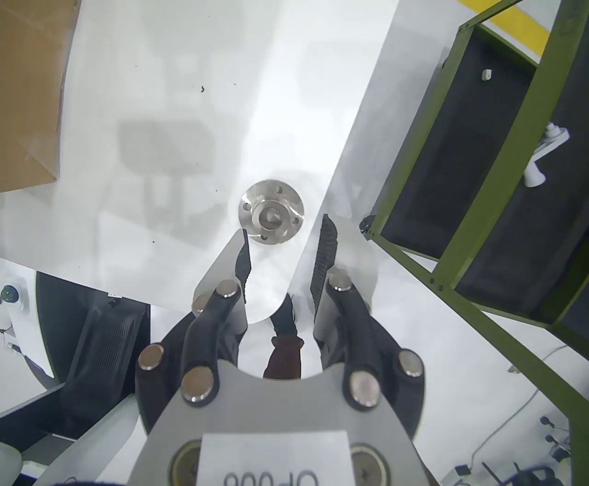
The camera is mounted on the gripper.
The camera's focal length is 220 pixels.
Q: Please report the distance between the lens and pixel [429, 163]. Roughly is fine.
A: 66 cm
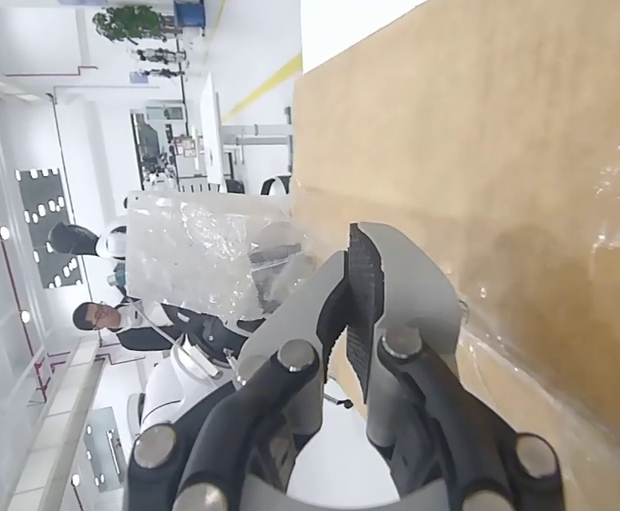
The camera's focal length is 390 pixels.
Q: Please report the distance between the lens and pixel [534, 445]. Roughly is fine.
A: 7 cm
